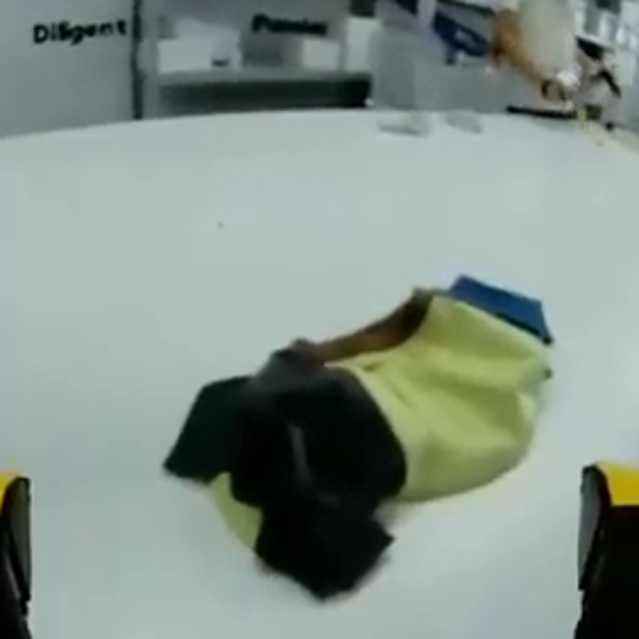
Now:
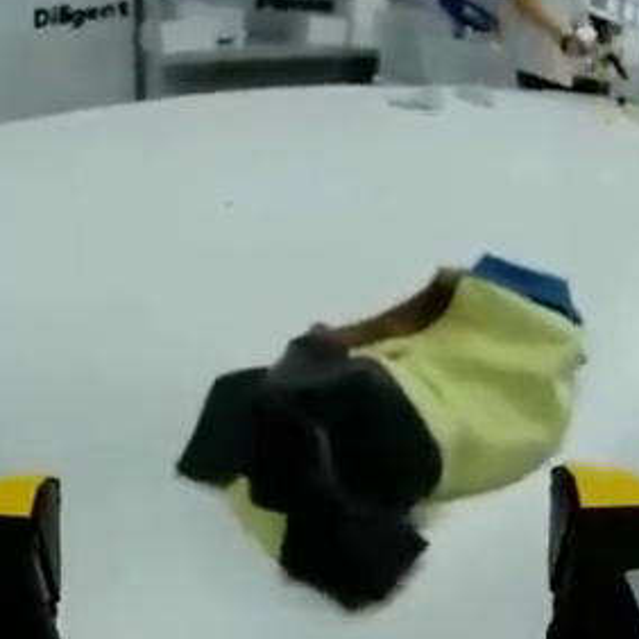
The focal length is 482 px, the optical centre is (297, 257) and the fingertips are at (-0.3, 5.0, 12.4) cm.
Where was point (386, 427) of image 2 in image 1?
[357, 433]
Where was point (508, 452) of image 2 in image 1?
[471, 458]
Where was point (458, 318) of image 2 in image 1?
[430, 335]
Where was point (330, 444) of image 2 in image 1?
[304, 448]
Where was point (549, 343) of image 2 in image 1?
[513, 359]
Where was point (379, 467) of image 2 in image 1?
[349, 470]
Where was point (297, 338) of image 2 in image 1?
[280, 351]
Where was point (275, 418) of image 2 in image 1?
[257, 421]
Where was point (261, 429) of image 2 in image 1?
[245, 431]
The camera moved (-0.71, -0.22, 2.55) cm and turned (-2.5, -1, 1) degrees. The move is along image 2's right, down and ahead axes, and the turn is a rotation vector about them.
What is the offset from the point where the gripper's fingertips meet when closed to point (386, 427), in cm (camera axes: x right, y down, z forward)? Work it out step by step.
Same point in image 1: (357, 433)
Lens distortion: too large to triangulate
Estimated depth ≈ 23.8 cm
Right of the camera ≈ 4.6 cm
Down from the camera ≈ 8.9 cm
Offset = (right, down, depth) - fingertips = (4.6, 8.9, 23.8) - (-0.3, 5.0, 12.4) = (4.9, 3.9, 11.4) cm
Would the fingertips close on that exact spot? no
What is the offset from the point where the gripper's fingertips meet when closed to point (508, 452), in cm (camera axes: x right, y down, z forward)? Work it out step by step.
Same point in image 1: (471, 458)
Lens distortion: too large to triangulate
Estimated depth ≈ 26.1 cm
Right of the camera ≈ 13.1 cm
Down from the camera ≈ 12.1 cm
Offset = (right, down, depth) - fingertips = (13.1, 12.1, 26.1) - (-0.3, 5.0, 12.4) = (13.4, 7.1, 13.7) cm
Would the fingertips close on that exact spot? no
